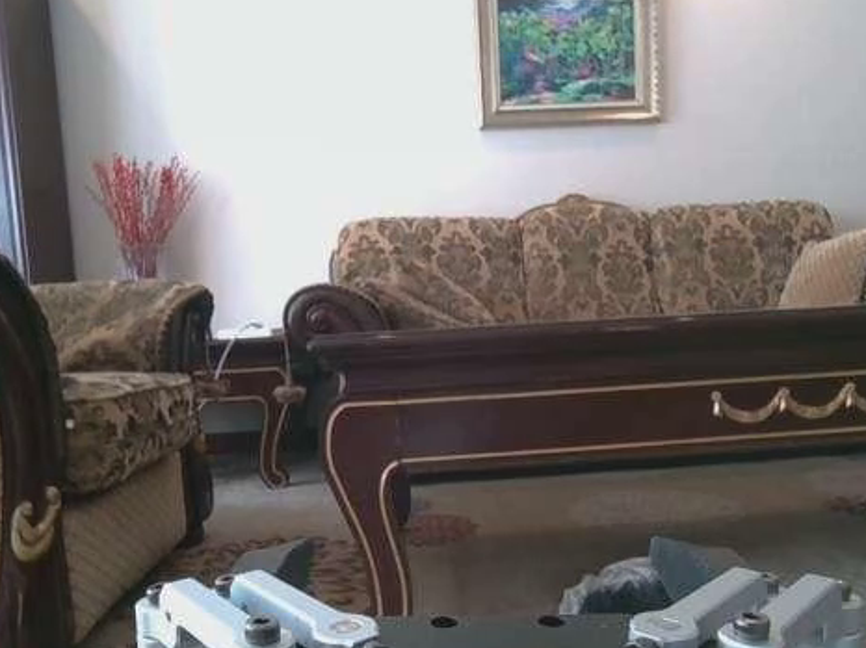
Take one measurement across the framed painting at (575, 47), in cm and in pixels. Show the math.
Physical size ≈ 77.4 cm
Edge pixels: (480, 50), (658, 45)
Apparent size = √((658 - 480)² + (50 - 45)²) = 178 px
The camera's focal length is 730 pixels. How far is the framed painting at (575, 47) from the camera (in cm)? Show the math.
Depth = focal length · physical size / apparent size = 730 · 77.4 / 178 = 317.4 cm
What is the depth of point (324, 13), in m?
3.081
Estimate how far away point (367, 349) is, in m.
1.074
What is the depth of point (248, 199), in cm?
313.2
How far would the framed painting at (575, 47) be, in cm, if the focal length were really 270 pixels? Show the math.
Depth = focal length · physical size / apparent size = 270 · 77.4 / 178 = 117.4 cm
